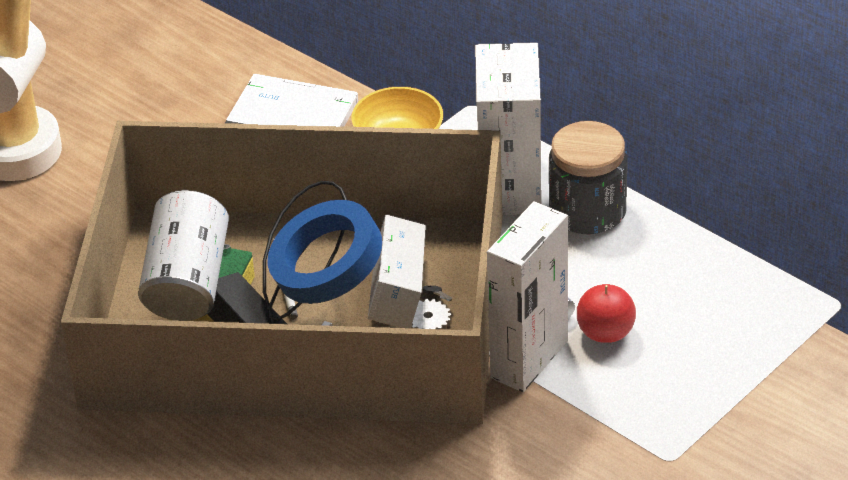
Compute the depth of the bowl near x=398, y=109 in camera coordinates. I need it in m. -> 2.74 m
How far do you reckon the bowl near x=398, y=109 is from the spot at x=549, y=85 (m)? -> 0.42 m
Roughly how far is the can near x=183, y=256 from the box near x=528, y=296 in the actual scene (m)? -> 0.33 m
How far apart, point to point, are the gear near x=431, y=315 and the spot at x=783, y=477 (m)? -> 0.40 m
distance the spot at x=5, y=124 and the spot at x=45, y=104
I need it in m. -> 0.13 m
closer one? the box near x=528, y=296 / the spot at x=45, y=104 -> The box near x=528, y=296
